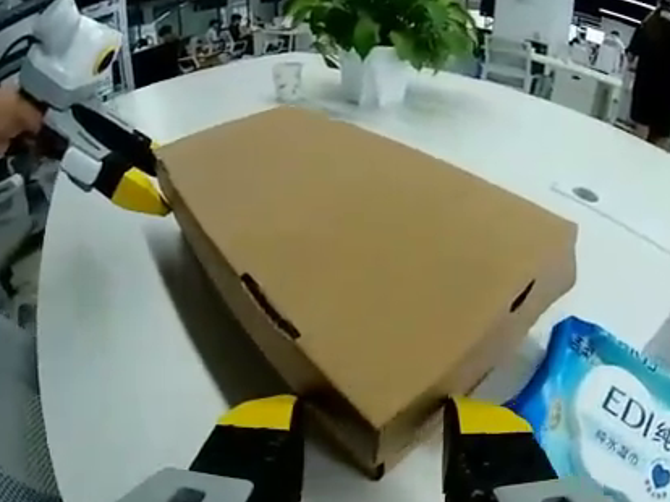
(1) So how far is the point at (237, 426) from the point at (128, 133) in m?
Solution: ~0.29 m
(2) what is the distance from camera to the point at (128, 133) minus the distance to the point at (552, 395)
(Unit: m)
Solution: ~0.13 m
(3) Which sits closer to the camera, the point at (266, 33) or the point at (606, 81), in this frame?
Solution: The point at (606, 81)
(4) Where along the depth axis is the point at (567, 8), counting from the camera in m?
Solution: ~3.38 m
